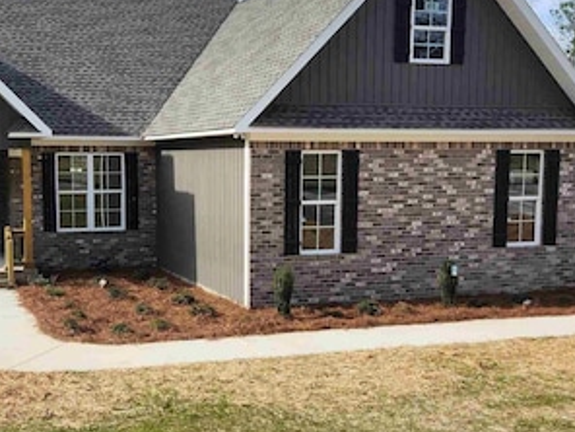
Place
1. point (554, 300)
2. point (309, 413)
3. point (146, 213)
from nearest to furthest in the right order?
1. point (309, 413)
2. point (554, 300)
3. point (146, 213)

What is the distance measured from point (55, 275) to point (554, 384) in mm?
10700

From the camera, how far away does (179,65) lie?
20.5 meters

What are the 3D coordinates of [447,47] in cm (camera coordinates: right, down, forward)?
(286, -303, 1570)

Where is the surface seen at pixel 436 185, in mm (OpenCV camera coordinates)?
(2652, -529, 15508)

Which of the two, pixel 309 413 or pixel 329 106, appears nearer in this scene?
pixel 309 413

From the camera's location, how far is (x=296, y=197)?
14288 mm

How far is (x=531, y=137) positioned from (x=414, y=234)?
9.49ft

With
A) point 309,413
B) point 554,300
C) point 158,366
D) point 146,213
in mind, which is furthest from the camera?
point 146,213

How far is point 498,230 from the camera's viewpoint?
52.5 feet

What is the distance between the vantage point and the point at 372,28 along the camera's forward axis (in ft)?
49.6

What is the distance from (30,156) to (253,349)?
7522mm

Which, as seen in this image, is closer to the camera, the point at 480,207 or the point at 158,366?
the point at 158,366

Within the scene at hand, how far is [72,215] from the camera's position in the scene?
17.9 meters

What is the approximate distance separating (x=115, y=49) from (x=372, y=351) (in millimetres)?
11987

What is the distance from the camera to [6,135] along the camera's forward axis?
52.5ft

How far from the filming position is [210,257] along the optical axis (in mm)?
15529

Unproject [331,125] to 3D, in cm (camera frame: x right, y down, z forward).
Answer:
(71, -152, 1437)

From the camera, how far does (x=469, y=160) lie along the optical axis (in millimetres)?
15757

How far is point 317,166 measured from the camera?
14.7 meters

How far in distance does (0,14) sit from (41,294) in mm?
8528

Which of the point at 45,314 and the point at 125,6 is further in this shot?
the point at 125,6

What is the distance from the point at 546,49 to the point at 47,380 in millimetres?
11224
